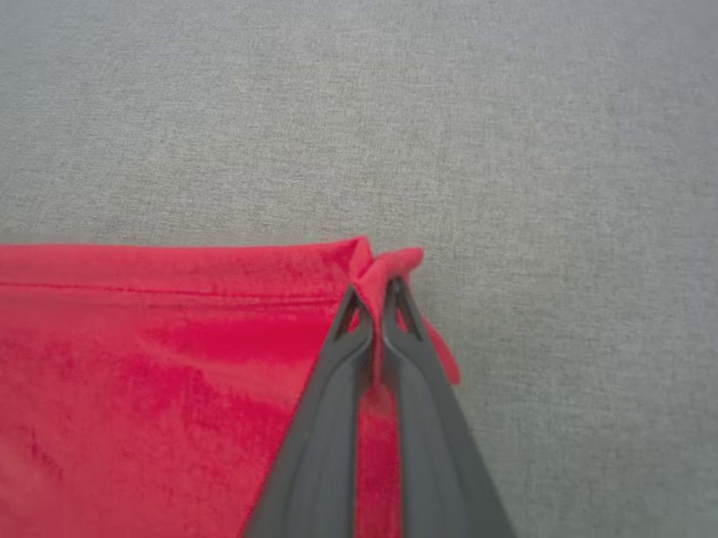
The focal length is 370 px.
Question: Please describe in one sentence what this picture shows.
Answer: A dark gripper is pinching the corner of a piece of red fabric that lies on a grey, textured surface.

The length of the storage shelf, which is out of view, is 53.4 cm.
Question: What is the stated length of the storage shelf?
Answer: It is 53.4 cm.

Question: I need to know: is pixel x=529, y=83 nearer the camera than the garment at x=122, y=359 is? Answer yes or no.
Answer: No

Question: Using depth, how far is pixel x=242, y=282 from the garment at x=122, y=359?
Answer: About 6.9 cm

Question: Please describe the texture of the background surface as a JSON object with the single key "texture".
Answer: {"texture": "fine woven, speckled"}

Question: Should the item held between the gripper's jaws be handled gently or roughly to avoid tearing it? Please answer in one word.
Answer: Gently

Question: Need depth of pixel x=571, y=191 from the camera.
Answer: About 18.2 cm

